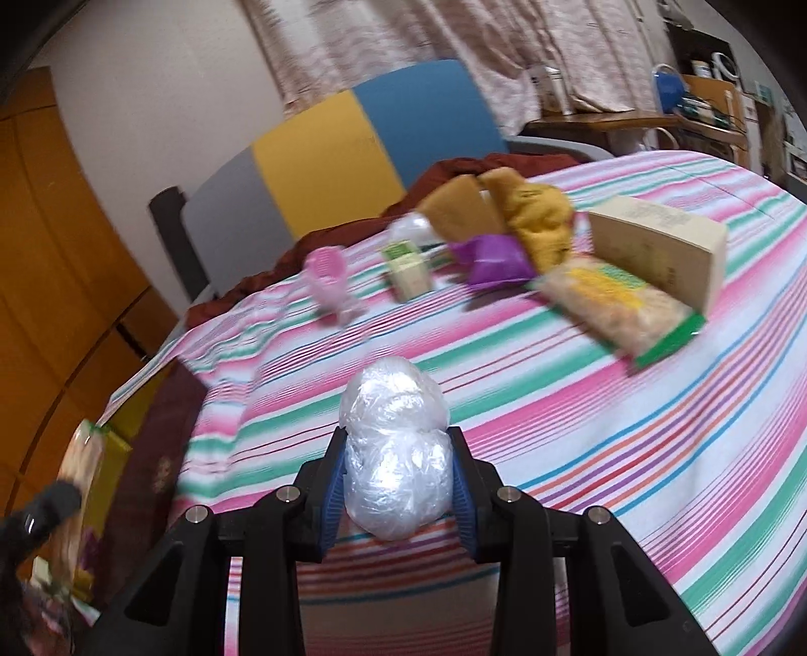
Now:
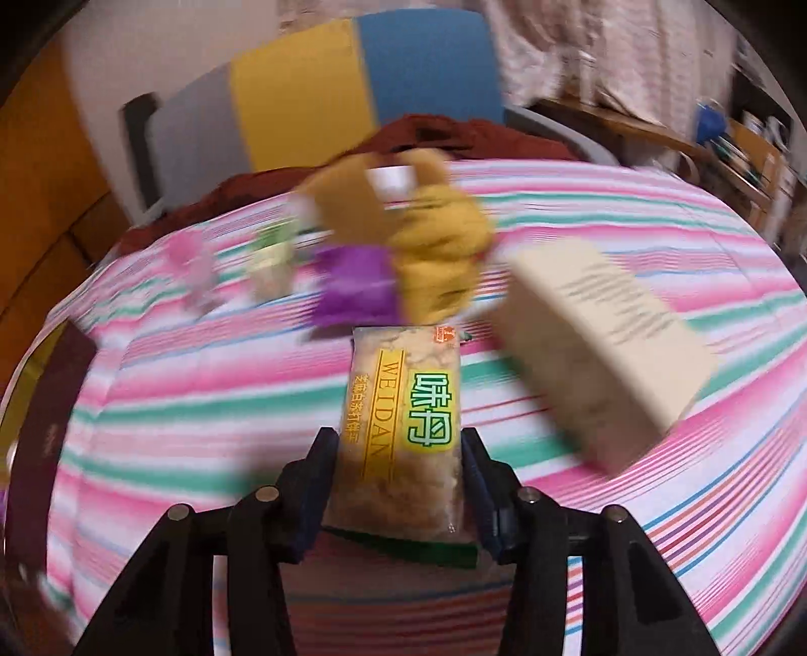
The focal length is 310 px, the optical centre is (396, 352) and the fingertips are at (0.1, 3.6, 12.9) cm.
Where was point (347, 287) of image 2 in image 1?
[493, 261]
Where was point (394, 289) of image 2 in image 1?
[528, 254]
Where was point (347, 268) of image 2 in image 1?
[488, 248]
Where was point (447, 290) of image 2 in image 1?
[559, 248]
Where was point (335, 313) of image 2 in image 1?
[491, 281]
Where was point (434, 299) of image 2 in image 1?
[554, 254]
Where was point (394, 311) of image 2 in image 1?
[532, 269]
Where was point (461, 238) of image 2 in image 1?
[559, 210]
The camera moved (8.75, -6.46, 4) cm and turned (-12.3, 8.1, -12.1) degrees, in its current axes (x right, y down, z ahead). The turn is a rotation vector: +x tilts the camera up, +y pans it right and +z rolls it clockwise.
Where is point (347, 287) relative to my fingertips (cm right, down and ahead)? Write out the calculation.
Match in image 1: (493, 261)
Lens distortion: too large to triangulate
Depth by eye ≈ 16.0 cm
Right of the camera = (x − centre x) × depth / focal length = (347 − 396) × 16.0 / 310 = -2.5 cm
Down from the camera = (y − centre y) × depth / focal length = (287 − 352) × 16.0 / 310 = -3.4 cm
From the fingertips = (right, down, depth) − fingertips = (-2.5, -3.4, 16.0) − (0.1, 3.6, 12.9) = (-2.6, -7.0, 3.1) cm
Would the fingertips close on that exact spot? no
